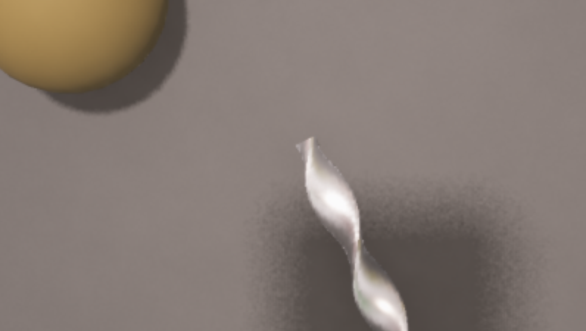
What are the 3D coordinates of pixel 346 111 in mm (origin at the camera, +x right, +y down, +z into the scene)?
(11, -12, 172)

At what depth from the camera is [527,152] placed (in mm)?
169

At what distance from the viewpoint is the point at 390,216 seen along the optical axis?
0.566 ft

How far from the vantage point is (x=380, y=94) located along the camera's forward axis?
172 millimetres

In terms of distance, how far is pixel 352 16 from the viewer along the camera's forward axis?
0.17 meters

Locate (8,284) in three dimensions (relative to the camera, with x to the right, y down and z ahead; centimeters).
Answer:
(-6.4, 2.7, 18.2)

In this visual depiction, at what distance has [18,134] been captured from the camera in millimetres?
180

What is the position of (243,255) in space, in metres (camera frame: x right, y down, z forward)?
(-0.011, 0.019, 0.176)

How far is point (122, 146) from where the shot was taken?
0.18 metres

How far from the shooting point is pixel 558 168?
0.17m

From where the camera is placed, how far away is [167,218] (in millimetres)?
177

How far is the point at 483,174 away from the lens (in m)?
0.17
